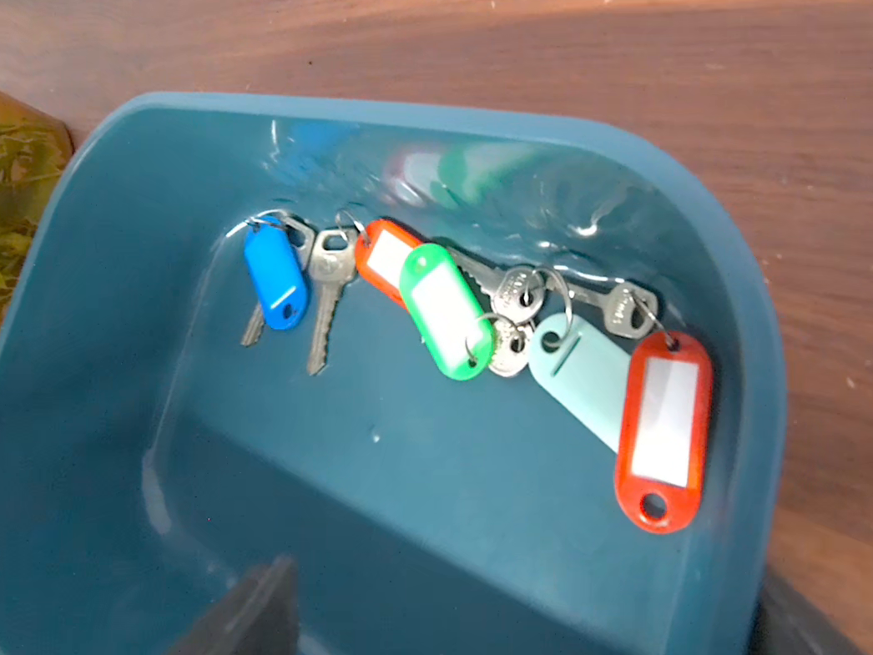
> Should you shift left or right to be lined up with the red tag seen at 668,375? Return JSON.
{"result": "right"}
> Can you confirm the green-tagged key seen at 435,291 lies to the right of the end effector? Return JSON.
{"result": false}
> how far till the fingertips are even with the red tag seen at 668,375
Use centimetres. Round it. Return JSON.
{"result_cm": 6}
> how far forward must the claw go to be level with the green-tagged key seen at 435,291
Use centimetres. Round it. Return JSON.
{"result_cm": 10}
